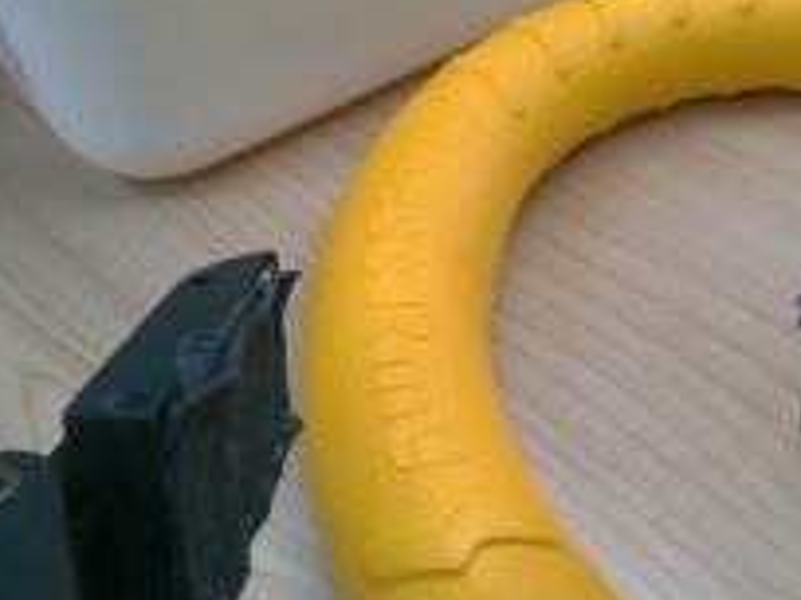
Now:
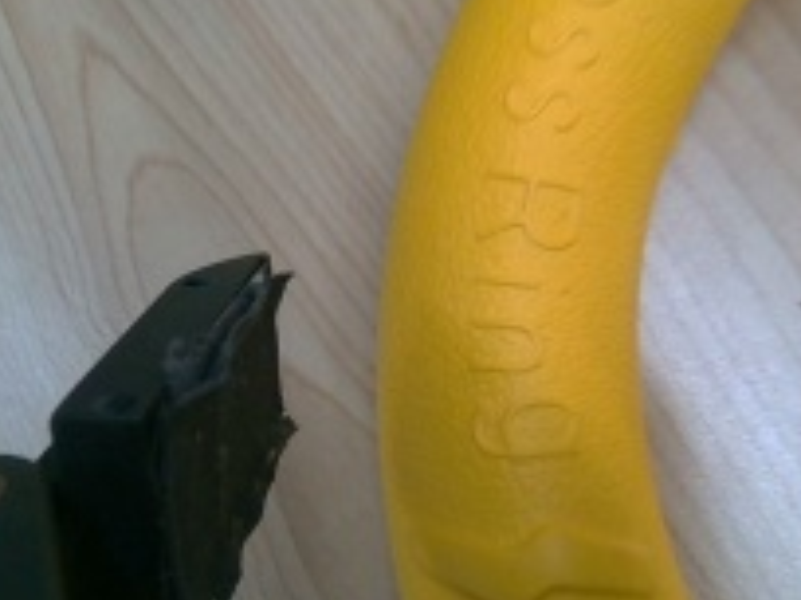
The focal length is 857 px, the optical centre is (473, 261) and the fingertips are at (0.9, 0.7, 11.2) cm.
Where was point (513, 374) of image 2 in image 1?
[410, 415]
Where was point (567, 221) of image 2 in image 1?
[424, 321]
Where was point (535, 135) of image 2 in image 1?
[388, 279]
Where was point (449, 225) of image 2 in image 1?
[340, 341]
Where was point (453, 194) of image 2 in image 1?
[340, 323]
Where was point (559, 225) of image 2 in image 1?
[419, 324]
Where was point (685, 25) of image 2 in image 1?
[472, 213]
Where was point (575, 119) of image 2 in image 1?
[412, 266]
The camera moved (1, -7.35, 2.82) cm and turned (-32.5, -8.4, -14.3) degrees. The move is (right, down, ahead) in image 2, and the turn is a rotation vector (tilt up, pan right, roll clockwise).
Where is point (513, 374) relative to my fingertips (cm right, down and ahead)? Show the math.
In image 1: (410, 415)
Lens distortion: small
Without the rotation = (410, 415) rotated by (32.5, 8.4, 14.3) degrees = (565, -92)
Parallax in y = -92 - 374 = -466 px
Pixels from centre = -92 - 261 = -353 px
Depth = (focal length * move down - pixels from centre * move ahead) / parallax = (857 * (-7.35) - (-353) * 2.82) / (-466) = (-6298.95 - (-995.46)) / (-466) = -5303.49 / (-466) = 11.4 cm
Right of the camera = (x - centre x) * depth / focal length = (513 - 473) * 11.4 / 857 = 0.5 cm
Down from the camera = (y - centre y) * depth / focal length = (374 - 261) * 11.4 / 857 = 1.5 cm
Offset = (right, down, depth) - fingertips = (0.5, 1.5, 11.4) - (0.9, 0.7, 11.2) = (-0.4, 0.8, 0.2) cm
Between the fingers? yes
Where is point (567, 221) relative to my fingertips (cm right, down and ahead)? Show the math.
In image 1: (424, 321)
Lens distortion: small
Without the rotation = (424, 321) rotated by (32.5, 8.4, 14.3) degrees = (607, -199)
Parallax in y = -199 - 221 = -420 px
Pixels from centre = -199 - 261 = -460 px
Depth = (focal length * move down - pixels from centre * move ahead) / parallax = (857 * (-7.35) - (-460) * 2.82) / (-420) = (-6298.95 - (-1297.2)) / (-420) = -5001.75 / (-420) = 11.9 cm
Right of the camera = (x - centre x) * depth / focal length = (567 - 473) * 11.9 / 857 = 1.3 cm
Down from the camera = (y - centre y) * depth / focal length = (221 - 261) * 11.9 / 857 = -0.6 cm
Offset = (right, down, depth) - fingertips = (1.3, -0.6, 11.9) - (0.9, 0.7, 11.2) = (0.4, -1.3, 0.7) cm
Between the fingers? maybe
